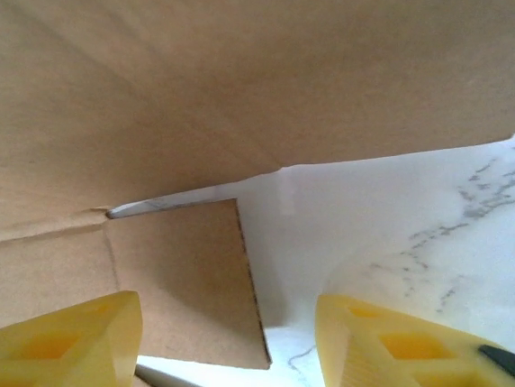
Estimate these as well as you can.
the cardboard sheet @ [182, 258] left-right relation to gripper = Left
